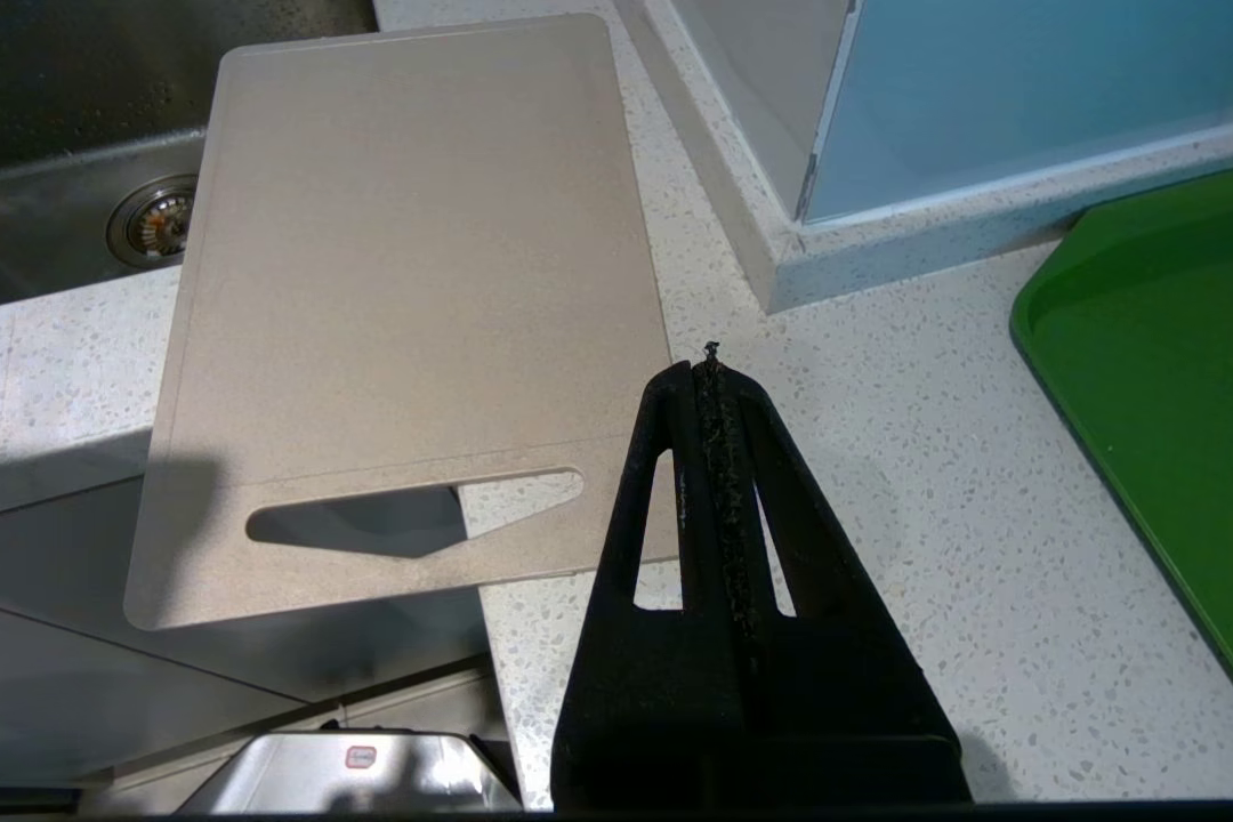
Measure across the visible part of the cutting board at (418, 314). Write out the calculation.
Physical size ≈ 25.5 cm
Edge pixels: (170, 341), (656, 290)
Size in the image = √((656 - 170)² + (341 - 290)²) = 489 px
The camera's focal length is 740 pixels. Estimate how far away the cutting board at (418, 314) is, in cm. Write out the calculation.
Distance = focal length · physical size / size in the image = 740 · 25.5 / 489 = 38.6 cm
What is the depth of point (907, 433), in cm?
35.7
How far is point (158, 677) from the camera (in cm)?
69.3
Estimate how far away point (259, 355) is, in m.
0.38
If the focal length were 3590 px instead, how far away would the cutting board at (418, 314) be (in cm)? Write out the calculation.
Distance = focal length · physical size / size in the image = 3590 · 25.5 / 489 = 187.2 cm
